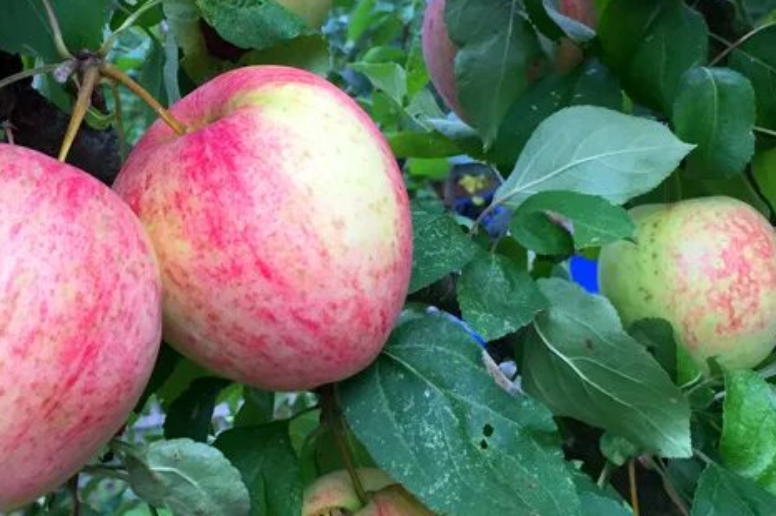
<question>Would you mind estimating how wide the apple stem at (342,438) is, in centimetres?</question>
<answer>0.3</answer>
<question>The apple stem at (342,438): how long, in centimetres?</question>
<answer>3.1</answer>
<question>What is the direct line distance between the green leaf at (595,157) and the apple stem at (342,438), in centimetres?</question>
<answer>10.8</answer>
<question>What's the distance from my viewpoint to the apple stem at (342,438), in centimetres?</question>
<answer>39.4</answer>
